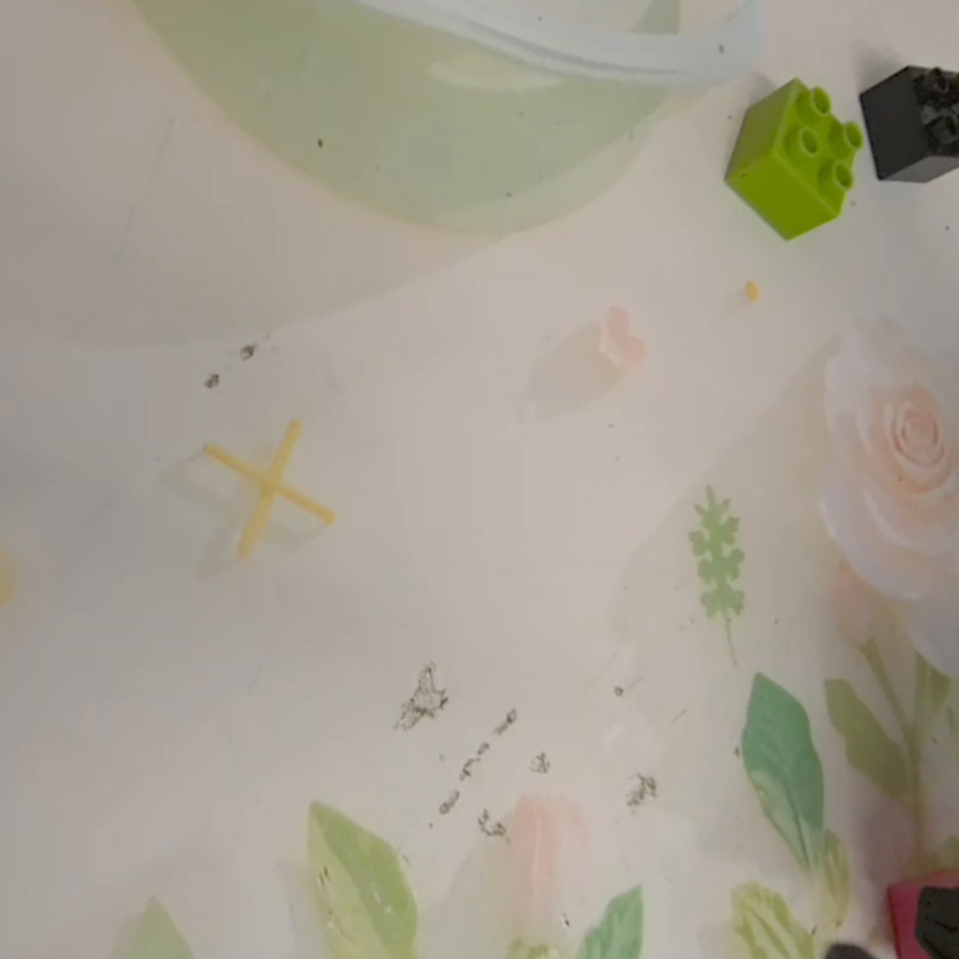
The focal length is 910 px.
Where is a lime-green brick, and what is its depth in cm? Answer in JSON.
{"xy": [796, 150], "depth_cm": 28.1}
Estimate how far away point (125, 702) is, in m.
0.183
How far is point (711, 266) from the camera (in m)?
0.285
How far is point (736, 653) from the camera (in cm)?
26.4
